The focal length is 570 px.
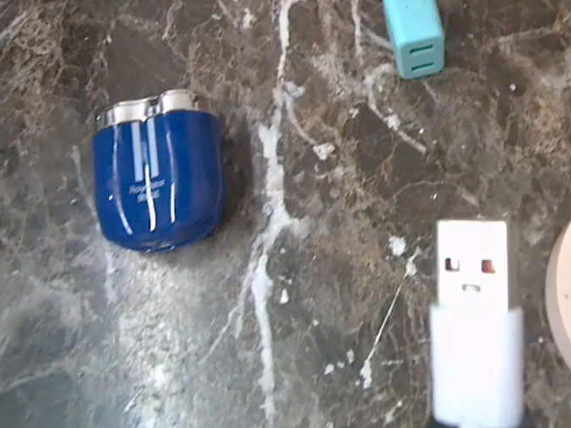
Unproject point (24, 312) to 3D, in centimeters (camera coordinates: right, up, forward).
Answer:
(-11.1, -3.9, 32.8)

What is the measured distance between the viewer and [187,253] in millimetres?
316

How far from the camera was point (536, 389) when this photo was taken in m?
0.25

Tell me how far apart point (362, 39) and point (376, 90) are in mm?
33

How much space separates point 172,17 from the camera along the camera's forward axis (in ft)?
1.18

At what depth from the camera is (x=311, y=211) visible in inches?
12.05

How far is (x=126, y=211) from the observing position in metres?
0.30

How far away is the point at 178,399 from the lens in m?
0.30

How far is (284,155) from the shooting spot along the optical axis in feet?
1.04

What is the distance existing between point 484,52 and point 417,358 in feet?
0.52

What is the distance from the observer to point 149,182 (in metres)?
0.29

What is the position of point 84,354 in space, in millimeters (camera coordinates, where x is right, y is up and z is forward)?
(-82, -56, 315)

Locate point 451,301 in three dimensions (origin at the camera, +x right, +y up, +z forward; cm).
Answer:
(2.5, -1.3, 8.6)

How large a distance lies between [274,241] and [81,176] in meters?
0.11

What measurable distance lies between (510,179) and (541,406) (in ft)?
0.34

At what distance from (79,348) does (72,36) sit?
16.3cm

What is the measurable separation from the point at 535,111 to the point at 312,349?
6.36 inches

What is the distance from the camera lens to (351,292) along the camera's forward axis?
0.29m

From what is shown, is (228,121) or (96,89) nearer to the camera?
(228,121)
